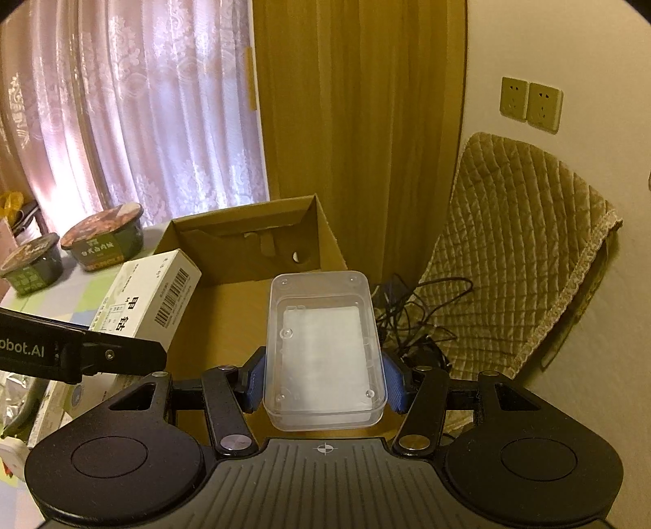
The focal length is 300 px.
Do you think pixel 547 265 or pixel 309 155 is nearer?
pixel 547 265

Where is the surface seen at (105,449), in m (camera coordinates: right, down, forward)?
(-0.047, 0.035, 0.044)

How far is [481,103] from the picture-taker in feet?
1.88

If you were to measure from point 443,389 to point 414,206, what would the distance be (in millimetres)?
796

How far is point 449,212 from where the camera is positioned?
701mm

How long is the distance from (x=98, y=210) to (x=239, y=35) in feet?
3.75

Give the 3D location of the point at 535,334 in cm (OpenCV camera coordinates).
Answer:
(37.5, 9.4, 44.5)

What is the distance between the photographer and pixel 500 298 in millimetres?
555

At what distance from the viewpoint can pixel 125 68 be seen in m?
0.93

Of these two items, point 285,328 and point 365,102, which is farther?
point 365,102

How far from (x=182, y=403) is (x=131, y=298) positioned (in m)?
0.11

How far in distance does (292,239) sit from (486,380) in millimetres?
385

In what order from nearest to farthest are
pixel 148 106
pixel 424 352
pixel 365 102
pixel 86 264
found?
pixel 86 264 < pixel 365 102 < pixel 424 352 < pixel 148 106

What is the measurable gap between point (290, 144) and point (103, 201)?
50.40 inches

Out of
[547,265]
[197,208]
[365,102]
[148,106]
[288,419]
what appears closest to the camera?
[288,419]

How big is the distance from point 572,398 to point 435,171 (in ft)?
2.17

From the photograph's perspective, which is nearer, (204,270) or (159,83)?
(204,270)

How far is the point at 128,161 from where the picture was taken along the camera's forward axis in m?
1.23

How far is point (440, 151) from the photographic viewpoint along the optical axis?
0.71m

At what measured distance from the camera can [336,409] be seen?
4.53 inches

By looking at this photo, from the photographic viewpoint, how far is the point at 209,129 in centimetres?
126.6

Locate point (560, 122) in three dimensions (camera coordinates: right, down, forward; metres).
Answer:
(0.430, -0.293, 0.376)

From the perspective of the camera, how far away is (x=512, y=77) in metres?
0.44
